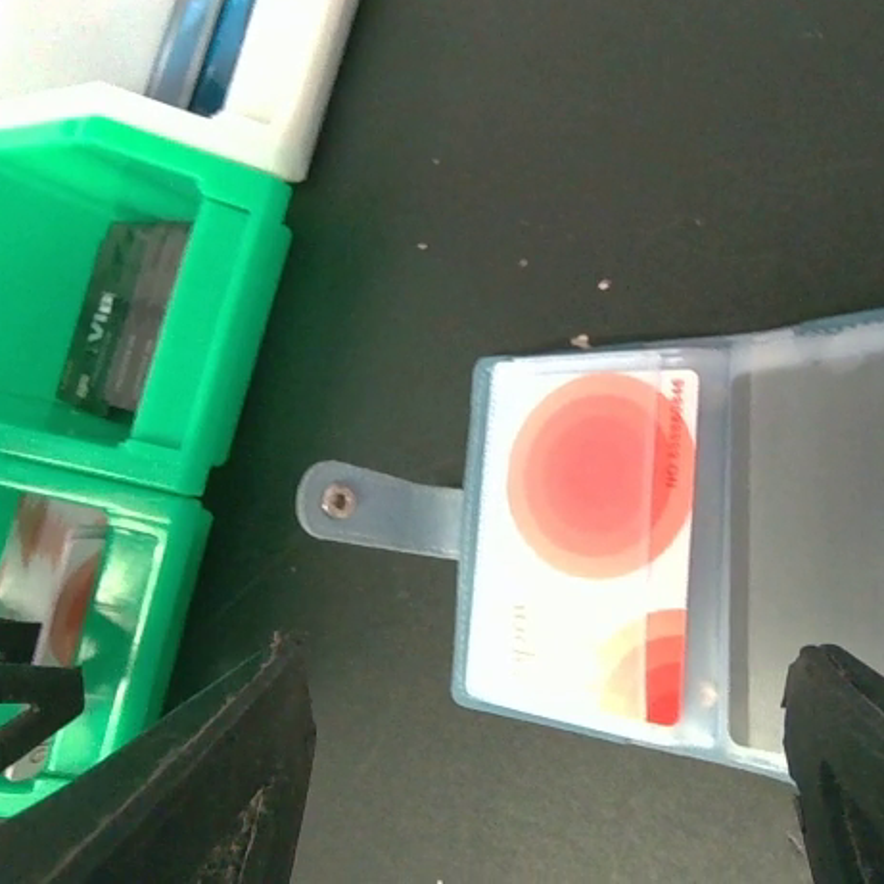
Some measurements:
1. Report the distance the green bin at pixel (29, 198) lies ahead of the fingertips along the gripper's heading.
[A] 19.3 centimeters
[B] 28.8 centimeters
[B] 28.8 centimeters
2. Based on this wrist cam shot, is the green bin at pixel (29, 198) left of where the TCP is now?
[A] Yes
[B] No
[A] Yes
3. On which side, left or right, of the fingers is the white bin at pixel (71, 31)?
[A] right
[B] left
[B] left
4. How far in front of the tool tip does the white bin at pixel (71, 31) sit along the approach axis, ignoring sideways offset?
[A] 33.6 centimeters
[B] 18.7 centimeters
[A] 33.6 centimeters
